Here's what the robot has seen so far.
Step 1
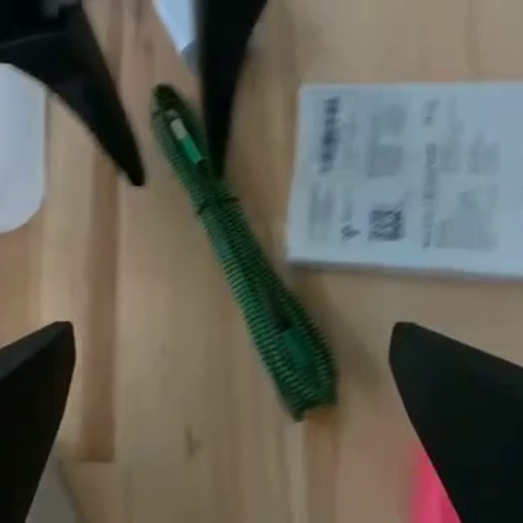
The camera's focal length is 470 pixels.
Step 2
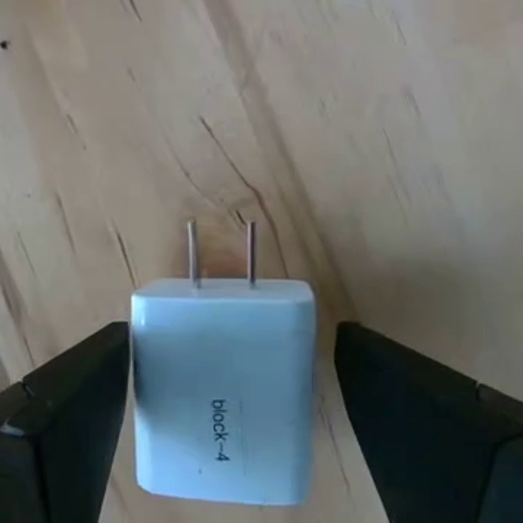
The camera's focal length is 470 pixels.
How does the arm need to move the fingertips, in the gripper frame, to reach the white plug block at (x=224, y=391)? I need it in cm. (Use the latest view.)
Left by 0.5 cm, down by 0.1 cm and back by 1.6 cm.
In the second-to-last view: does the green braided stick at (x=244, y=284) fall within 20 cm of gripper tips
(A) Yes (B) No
(A)
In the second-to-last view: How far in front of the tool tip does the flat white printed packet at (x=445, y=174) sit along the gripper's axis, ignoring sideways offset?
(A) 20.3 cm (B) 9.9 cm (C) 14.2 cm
(B)
